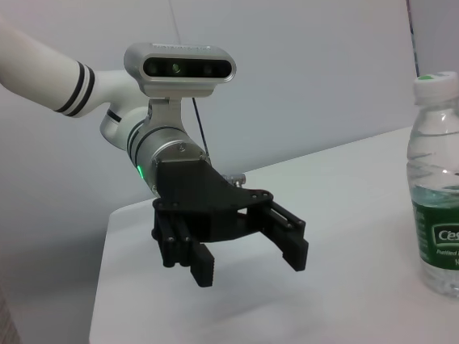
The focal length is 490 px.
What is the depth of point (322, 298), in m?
0.444
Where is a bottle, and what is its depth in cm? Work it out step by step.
Position in the image: (445, 214)
Endpoints: (441, 72), (441, 294)
Size in the image = 294 - 72 = 222 px
Physical size: about 18.0 cm
Distance = focal length * physical size / size in the image = 490 * 18.0 / 222 = 39.7 cm
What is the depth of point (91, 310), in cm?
88.7
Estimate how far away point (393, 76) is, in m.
0.893
